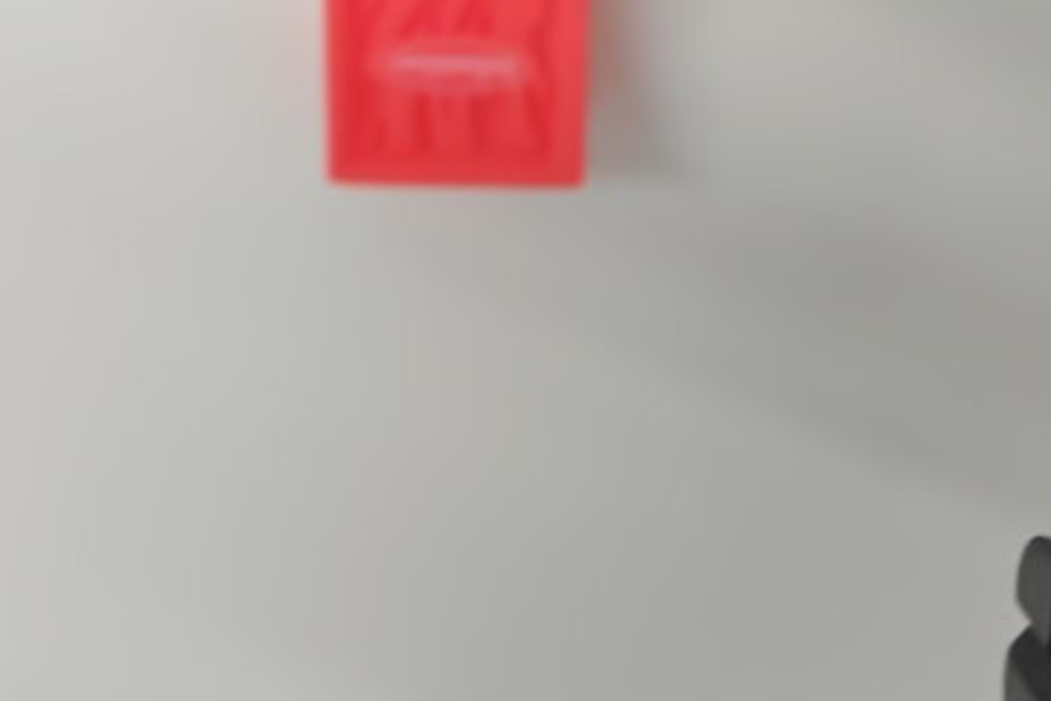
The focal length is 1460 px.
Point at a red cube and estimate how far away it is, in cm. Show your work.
Position in the image: (457, 7)
Opposite edges: (330, 44), (584, 44)
Span in pixels = 584 - 330 = 254 px
Real span ≈ 5.1 cm
Depth = focal length · real span / span in pixels = 1460 · 5.1 / 254 = 29.3 cm
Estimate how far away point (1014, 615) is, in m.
0.386
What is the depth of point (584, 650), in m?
0.391
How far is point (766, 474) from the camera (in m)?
0.377
